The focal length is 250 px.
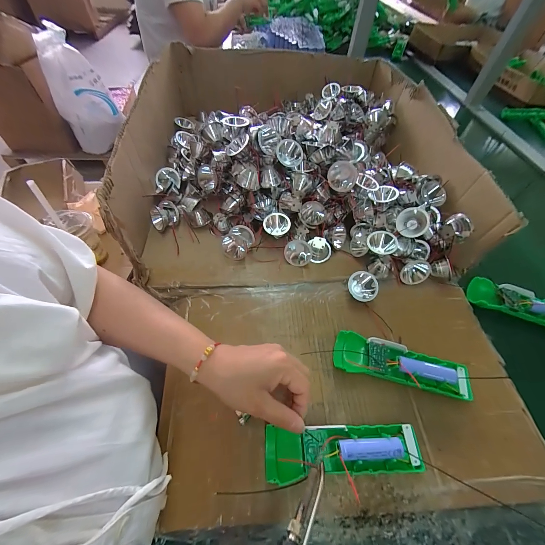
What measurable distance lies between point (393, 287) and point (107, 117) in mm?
1420

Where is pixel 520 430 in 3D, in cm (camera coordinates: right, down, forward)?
(27.7, 17.6, 28.2)

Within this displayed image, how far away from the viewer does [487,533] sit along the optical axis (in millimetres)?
242

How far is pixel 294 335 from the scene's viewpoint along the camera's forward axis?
0.35 metres

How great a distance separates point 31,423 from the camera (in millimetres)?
148

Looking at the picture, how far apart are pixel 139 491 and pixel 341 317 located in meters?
0.28

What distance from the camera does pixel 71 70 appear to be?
0.90 m

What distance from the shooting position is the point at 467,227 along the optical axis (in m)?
0.35

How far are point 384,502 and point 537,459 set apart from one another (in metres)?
0.17

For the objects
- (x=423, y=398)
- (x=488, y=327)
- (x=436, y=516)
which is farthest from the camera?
(x=488, y=327)

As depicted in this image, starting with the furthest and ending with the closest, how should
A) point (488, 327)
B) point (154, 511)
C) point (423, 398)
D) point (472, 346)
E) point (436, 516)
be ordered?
point (488, 327) → point (472, 346) → point (423, 398) → point (436, 516) → point (154, 511)

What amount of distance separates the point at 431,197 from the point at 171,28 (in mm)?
760

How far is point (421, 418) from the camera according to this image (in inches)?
11.51

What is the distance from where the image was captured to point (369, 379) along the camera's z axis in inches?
12.53

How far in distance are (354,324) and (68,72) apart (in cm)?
127.2

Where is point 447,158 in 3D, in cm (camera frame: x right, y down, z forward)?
(27.7, -18.1, 40.1)

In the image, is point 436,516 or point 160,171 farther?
point 160,171

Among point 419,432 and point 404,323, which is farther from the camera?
point 404,323

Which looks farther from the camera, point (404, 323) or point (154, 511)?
point (404, 323)

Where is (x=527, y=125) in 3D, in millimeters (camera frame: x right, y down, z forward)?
(642, -371, 638)

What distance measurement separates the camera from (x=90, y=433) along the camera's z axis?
0.566 feet

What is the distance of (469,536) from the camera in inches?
9.48

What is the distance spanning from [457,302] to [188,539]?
0.43 m
